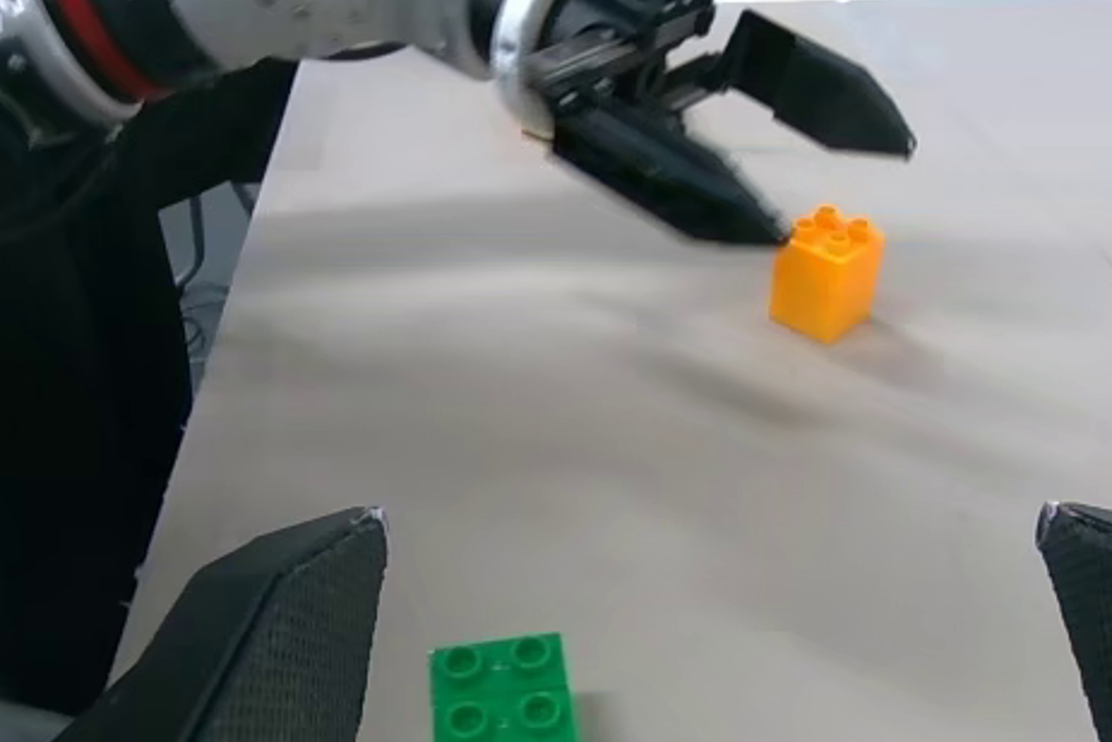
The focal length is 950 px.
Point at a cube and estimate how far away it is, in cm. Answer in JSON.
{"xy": [827, 272], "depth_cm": 34.4}
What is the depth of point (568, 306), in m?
0.38
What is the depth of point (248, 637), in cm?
6.9
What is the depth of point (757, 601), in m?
0.26
